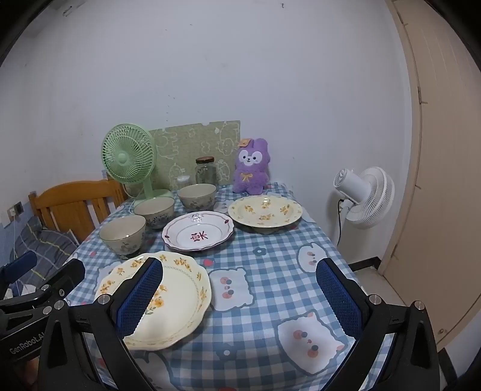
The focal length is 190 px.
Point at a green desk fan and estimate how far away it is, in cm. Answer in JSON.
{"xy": [129, 154], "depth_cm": 49.6}
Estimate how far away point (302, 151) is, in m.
0.761
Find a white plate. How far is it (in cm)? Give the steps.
Pixel: (196, 231)
Opposite edges: (163, 239), (232, 222)
Span in pixels = sqrt((232 - 163)^2 + (239 - 222)^2) = 71 px
Real span ≈ 17.0 cm
Distance from the camera = focal length * real span / span in pixels = 190 * 17.0 / 71 = 45.5 cm
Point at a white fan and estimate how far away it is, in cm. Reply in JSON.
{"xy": [369, 192], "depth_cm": 62.8}
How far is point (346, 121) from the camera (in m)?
0.707
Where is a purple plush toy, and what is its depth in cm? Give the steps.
Pixel: (251, 178)
Opposite edges: (235, 164), (266, 167)
Span in pixels = sqrt((266 - 235)^2 + (167 - 164)^2) = 31 px
Real span ≈ 11.7 cm
Distance from the camera = focal length * real span / span in pixels = 190 * 11.7 / 31 = 71.7 cm
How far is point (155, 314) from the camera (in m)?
0.236
